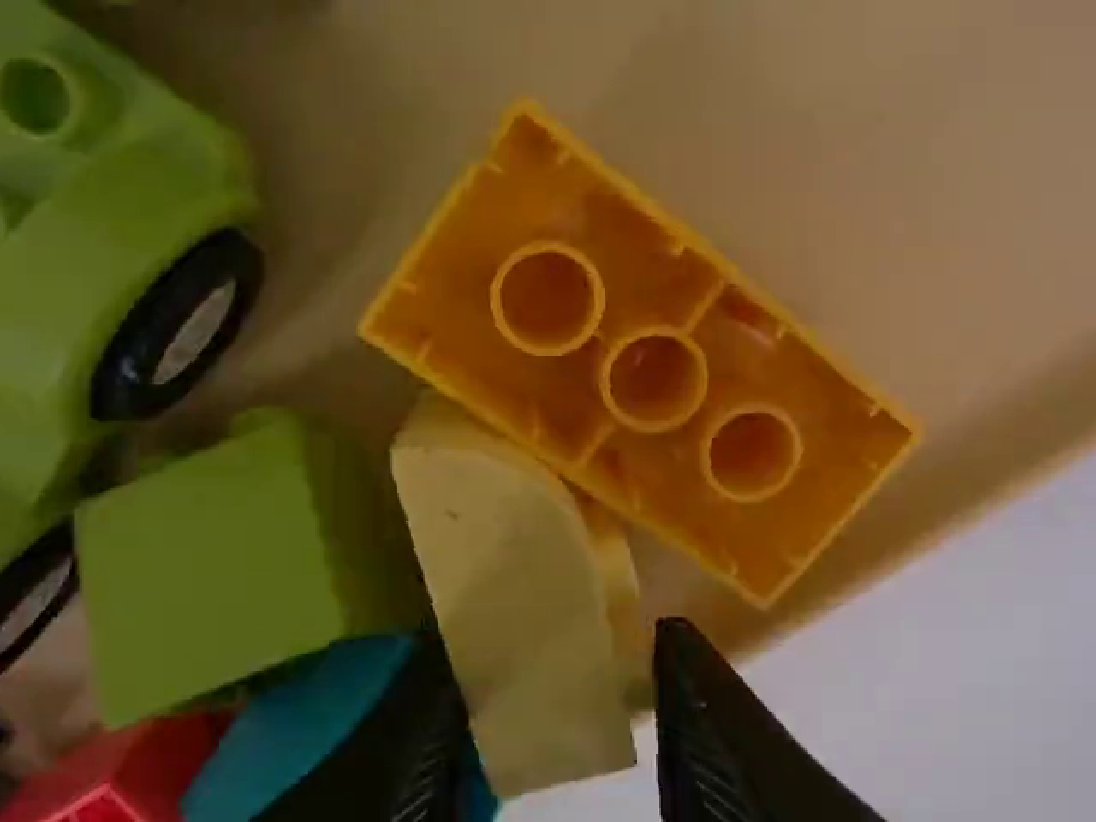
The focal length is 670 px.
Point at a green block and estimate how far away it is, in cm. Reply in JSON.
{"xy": [257, 552], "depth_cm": 8.3}
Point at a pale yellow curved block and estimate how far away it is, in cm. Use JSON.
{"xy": [497, 523], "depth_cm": 7.9}
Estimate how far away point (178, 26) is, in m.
0.09
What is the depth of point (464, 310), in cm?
8.1
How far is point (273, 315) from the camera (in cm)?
9.9
